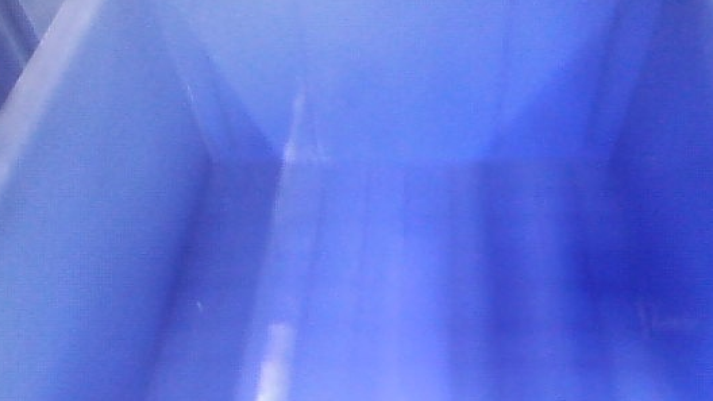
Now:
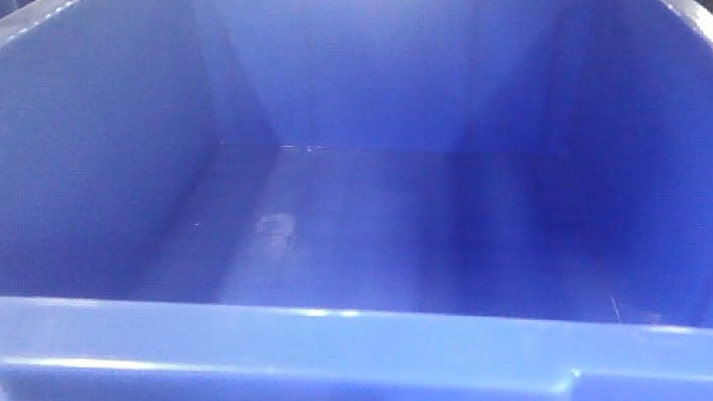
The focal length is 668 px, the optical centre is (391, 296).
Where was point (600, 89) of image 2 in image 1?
[665, 128]
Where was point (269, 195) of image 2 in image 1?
[272, 247]
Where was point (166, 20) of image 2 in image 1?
[127, 70]
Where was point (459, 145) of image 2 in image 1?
[488, 152]
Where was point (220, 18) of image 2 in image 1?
[193, 29]
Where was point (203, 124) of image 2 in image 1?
[187, 157]
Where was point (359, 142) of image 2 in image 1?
[371, 153]
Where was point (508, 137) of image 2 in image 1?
[546, 142]
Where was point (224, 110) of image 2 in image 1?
[210, 127]
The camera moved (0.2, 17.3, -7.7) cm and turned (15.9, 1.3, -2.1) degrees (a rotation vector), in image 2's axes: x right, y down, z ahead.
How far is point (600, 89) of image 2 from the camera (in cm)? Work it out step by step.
In image 1: (665, 128)
Lens distortion: small
Corrected for the turn = (665, 128) rotated by (-15.9, -1.3, 2.1) degrees = (643, 327)
Parallax in y = 327 - 89 = 238 px
Pixels from centre = 327 - 296 = 31 px
Depth = (focal length · move down - pixels from centre · move ahead) / parallax = (668 · 17.3 - 31 · (-7.7)) / 238 = (11556.4 - (-238.7)) / 238 = 11795.1 / 238 = 49.6 cm
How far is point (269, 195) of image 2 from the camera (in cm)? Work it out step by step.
In image 1: (272, 247)
Lens distortion: small
Corrected for the turn = (272, 247) rotated by (-15.9, -1.3, 2.1) degrees = (252, 430)
Parallax in y = 430 - 195 = 235 px
Pixels from centre = 430 - 296 = 134 px
Depth = (focal length · move down - pixels from centre · move ahead) / parallax = (668 · 17.3 - 134 · (-7.7)) / 235 = (11556.4 - (-1031.8)) / 235 = 12588.2 / 235 = 53.6 cm
